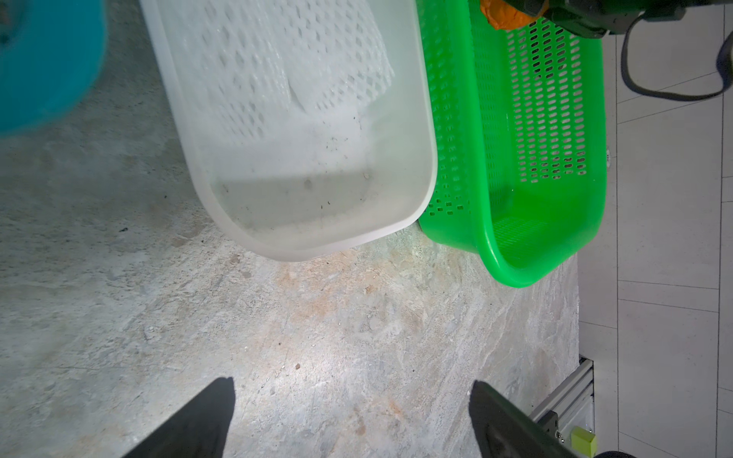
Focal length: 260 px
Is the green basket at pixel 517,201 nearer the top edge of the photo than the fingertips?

yes

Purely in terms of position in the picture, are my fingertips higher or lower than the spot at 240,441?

higher

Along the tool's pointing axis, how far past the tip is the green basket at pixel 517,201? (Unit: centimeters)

29

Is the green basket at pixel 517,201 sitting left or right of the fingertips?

right

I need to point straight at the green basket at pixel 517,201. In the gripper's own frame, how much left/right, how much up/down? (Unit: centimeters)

right: 23 and down: 3

